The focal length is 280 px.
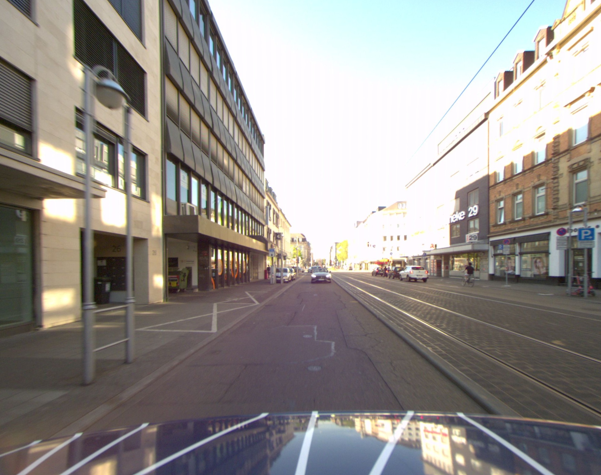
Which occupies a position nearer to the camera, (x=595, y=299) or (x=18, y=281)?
(x=18, y=281)

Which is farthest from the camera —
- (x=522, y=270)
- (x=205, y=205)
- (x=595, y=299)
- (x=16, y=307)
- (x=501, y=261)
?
(x=501, y=261)

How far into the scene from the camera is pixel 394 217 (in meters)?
76.9

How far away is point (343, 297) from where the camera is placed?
46.0ft

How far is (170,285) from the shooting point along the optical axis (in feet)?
53.7

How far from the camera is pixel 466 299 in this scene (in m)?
11.4

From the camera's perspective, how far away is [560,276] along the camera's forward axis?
17.9m

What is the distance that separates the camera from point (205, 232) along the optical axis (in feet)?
43.0

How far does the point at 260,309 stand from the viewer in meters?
11.3

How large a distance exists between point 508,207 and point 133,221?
2762 centimetres

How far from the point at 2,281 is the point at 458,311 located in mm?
12641

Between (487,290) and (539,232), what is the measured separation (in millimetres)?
8398

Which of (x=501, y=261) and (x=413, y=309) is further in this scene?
(x=501, y=261)

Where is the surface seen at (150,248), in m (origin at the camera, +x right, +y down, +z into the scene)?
(-5.88, 0.49, 11.57)

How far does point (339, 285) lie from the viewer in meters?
21.5

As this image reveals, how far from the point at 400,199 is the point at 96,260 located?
250 ft

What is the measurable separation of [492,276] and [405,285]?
12.2 metres

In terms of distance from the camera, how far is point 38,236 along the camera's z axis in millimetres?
7092

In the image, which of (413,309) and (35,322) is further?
(413,309)

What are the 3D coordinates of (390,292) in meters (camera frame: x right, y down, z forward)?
(4.92, 3.01, 14.76)

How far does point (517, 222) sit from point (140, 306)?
2727 centimetres

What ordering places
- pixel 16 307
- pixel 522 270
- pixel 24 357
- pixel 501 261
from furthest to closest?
pixel 501 261
pixel 522 270
pixel 16 307
pixel 24 357

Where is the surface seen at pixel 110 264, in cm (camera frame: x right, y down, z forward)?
(-767, 115, 1187)
